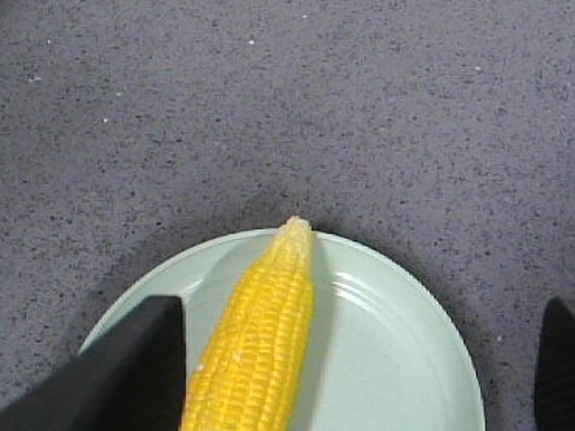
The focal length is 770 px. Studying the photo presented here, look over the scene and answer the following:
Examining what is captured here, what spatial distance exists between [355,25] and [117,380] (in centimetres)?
44.6

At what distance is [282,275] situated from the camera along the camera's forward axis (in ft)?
1.206

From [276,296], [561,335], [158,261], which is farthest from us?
[158,261]

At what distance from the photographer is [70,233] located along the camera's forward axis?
44.0 cm

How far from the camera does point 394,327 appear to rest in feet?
1.249

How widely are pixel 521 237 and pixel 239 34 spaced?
9.06 inches

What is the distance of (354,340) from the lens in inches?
15.08

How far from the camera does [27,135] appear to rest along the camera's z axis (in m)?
0.478

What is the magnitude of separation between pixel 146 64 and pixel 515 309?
27.8 cm

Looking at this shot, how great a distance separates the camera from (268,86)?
485mm

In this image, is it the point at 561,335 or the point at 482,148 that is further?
the point at 482,148

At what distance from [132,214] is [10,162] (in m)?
0.085

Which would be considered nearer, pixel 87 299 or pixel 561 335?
pixel 561 335

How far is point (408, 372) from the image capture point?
1.201ft

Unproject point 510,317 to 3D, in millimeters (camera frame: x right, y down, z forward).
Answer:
(115, 53, 392)

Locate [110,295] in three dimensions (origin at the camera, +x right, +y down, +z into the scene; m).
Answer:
(-0.091, 0.041, 0.417)

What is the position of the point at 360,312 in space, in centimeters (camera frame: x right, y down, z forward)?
(3.7, 4.9, 39.1)

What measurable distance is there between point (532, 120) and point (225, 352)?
0.239 meters

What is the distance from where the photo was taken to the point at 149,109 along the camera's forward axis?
482mm

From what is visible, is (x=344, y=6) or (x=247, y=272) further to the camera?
(x=344, y=6)

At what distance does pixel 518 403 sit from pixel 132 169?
250 millimetres

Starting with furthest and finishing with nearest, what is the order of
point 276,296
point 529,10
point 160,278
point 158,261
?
point 529,10
point 158,261
point 160,278
point 276,296

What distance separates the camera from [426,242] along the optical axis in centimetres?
41.9
